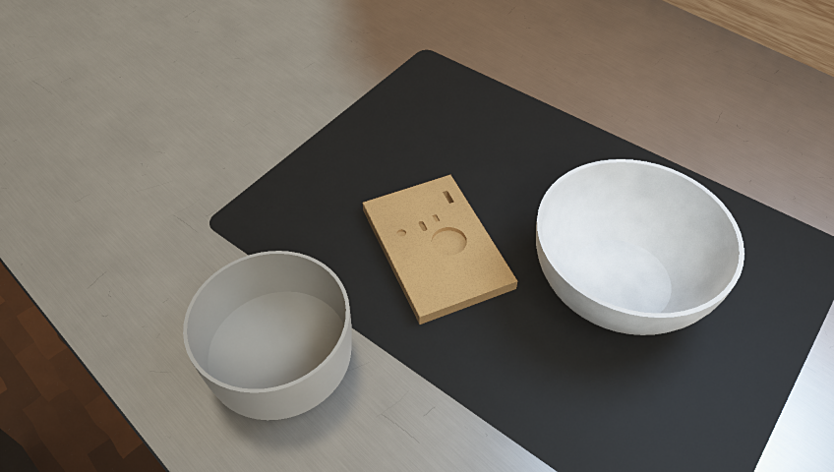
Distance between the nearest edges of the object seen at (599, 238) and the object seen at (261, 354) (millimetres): 164
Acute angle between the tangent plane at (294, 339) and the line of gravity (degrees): 90
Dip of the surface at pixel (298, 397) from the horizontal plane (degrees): 87
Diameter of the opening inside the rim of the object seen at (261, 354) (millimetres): 125
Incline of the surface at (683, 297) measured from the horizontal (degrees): 45
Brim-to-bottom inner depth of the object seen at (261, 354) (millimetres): 54
